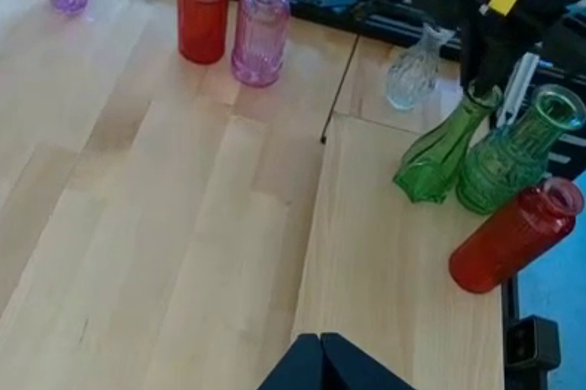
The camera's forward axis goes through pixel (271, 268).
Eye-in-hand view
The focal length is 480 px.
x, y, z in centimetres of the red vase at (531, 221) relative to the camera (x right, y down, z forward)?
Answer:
[20.7, -3.7, 38.0]
